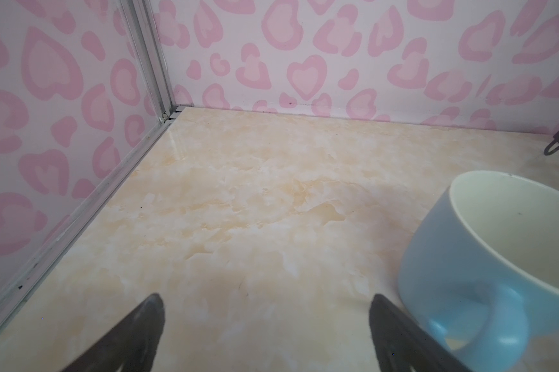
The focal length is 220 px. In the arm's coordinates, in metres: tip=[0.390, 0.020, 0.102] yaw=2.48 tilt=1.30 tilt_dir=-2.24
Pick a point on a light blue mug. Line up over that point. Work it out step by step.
Light blue mug: pixel (489, 276)
Spot straight below the gripper: (261, 358)
Error right in the picture ≈ 0.116 m
Error up in the picture ≈ 0.014 m
Picture right, in the arm's axes = (cos(yaw), sin(yaw)) = (cos(2.48), sin(2.48)) = (-0.789, 0.614)
Picture up, in the arm's axes = (-sin(yaw), cos(yaw)) = (-0.614, -0.789)
Move = error right × picture right + error up × picture up = 0.116 × (-0.789, 0.614) + 0.014 × (-0.614, -0.789) = (-0.100, 0.060) m
Target = tip + move = (0.390, 0.020) + (-0.100, 0.060) = (0.290, 0.080) m
Distance to move = √((-0.100)² + 0.060²) = 0.117 m
Lined up before moving (within 0.02 m)? 0.117 ≥ 0.02, so no
